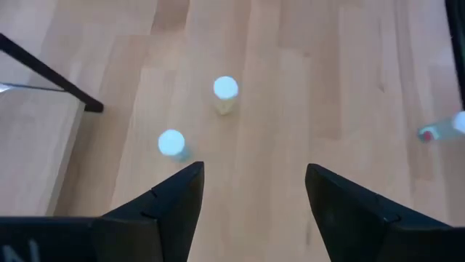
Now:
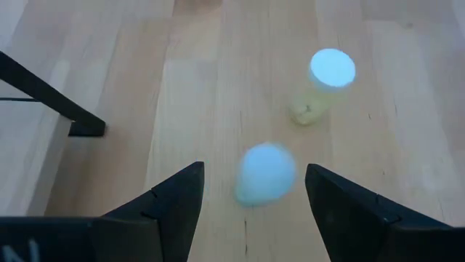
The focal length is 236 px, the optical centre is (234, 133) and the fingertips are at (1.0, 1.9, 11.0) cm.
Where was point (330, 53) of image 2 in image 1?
[225, 80]
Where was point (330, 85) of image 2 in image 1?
[220, 98]
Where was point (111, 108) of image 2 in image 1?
[107, 95]
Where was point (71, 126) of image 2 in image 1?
[83, 106]
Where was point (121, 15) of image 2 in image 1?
[115, 31]
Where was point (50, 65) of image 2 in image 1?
[68, 65]
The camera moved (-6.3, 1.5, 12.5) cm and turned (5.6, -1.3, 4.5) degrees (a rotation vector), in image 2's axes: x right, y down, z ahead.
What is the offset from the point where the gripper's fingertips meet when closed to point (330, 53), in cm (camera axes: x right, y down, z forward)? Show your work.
Same point in image 1: (225, 80)
Lens distortion: small
Without the rotation = (225, 80) rotated by (-5.6, 1.3, -4.5) degrees = (227, 104)
Shift in x = 227 - 330 = -103 px
Pixels from centre = 227 - 234 = -7 px
Depth = (focal length * move right - pixels from centre * move ahead) / shift = (236 * (-6.3) - (-7) * 12.5) / (-103) = (-1486.8 - (-87.5)) / (-103) = -1399.3 / (-103) = 13.6 cm
Right of the camera = (x - centre x) * depth / focal length = (330 - 234) * 13.6 / 236 = 5.5 cm
Down from the camera = (y - centre y) * depth / focal length = (53 - 133) * 13.6 / 236 = -4.6 cm
From the fingertips = (right, down, depth) - fingertips = (5.5, -4.6, 13.6) - (1.0, 1.9, 11.0) = (4.5, -6.5, 2.6) cm
Would closing now pinch that exact spot? no
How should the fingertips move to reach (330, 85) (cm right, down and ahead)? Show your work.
Same point in image 1: (220, 98)
Lens distortion: small
Without the rotation = (220, 98) rotated by (-5.6, 1.3, -4.5) degrees = (224, 122)
Shift in x = 224 - 330 = -106 px
Pixels from centre = 224 - 234 = -10 px
Depth = (focal length * move right - pixels from centre * move ahead) / shift = (236 * (-6.3) - (-10) * 12.5) / (-106) = (-1486.8 - (-125)) / (-106) = -1361.8 / (-106) = 12.8 cm
Right of the camera = (x - centre x) * depth / focal length = (330 - 234) * 12.8 / 236 = 5.2 cm
Down from the camera = (y - centre y) * depth / focal length = (85 - 133) * 12.8 / 236 = -2.6 cm
From the fingertips = (right, down, depth) - fingertips = (5.2, -2.6, 12.8) - (1.0, 1.9, 11.0) = (4.2, -4.5, 1.8) cm
Would closing now pinch that exact spot? no
